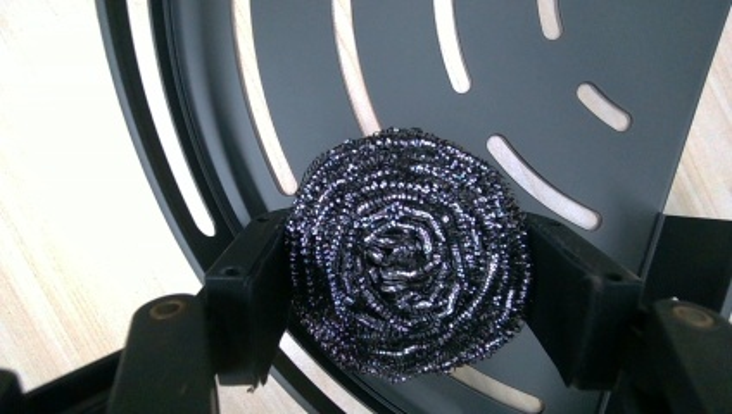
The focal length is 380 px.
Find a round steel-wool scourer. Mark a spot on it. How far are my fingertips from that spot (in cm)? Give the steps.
Where the fingertips would meet: at (395, 228), depth ≈ 11.2 cm
Round steel-wool scourer: at (410, 263), depth ≈ 8.1 cm
Ahead = object depth − fingertip depth = 8.1 − 11.2 = -3.1 cm
Right of the fingertips ≈ 0.1 cm
Down from the fingertips ≈ 0.6 cm
Total distance = √(ahead² + right² + down²) = √((-3.1)² + 0.1² + 0.6²) = 3.2 cm
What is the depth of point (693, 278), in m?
0.129
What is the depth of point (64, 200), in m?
0.160
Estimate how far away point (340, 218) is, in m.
0.082
